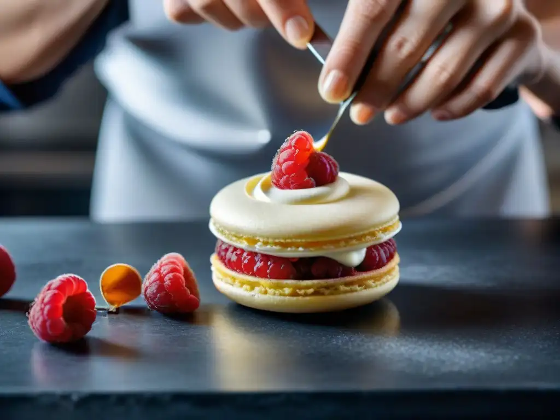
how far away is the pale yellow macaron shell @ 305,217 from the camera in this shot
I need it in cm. approx. 36.5 centimetres
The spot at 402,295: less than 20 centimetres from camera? no
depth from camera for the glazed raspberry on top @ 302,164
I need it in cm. approx. 37.5 centimetres
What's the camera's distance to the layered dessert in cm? approx. 36.2 centimetres
